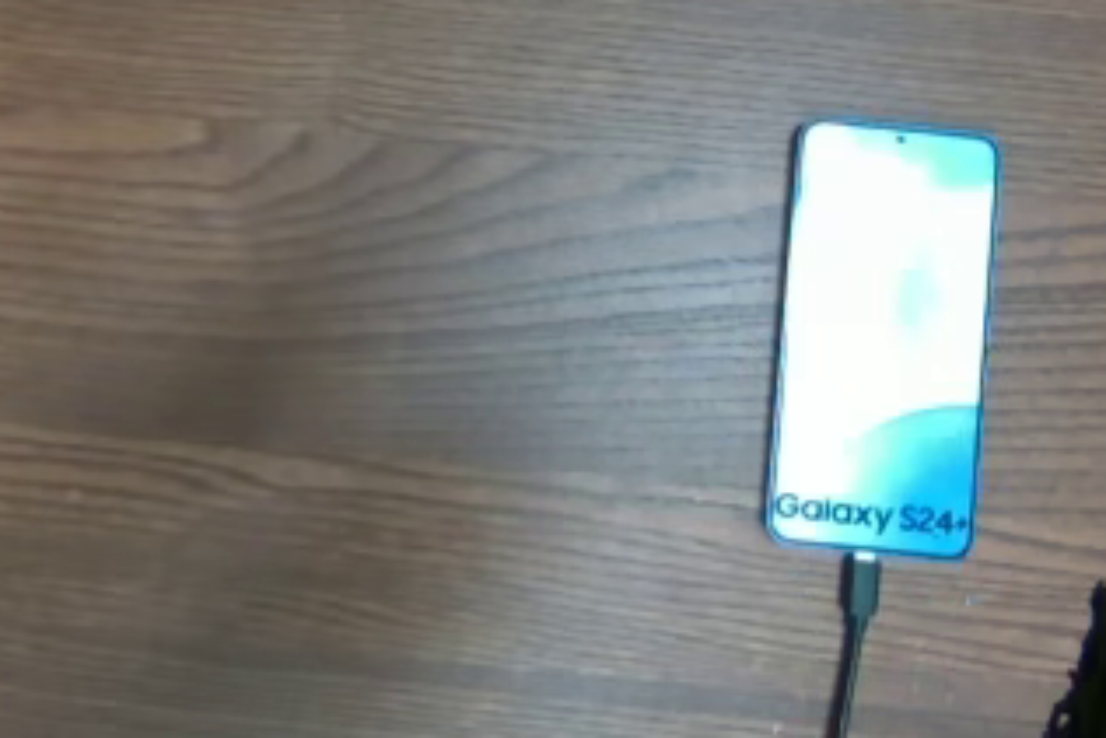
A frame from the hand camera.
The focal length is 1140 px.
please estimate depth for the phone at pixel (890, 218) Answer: Approx. 42.1 cm
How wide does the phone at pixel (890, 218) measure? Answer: Approx. 7.5 cm
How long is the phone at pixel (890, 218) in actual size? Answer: Approx. 15.6 cm
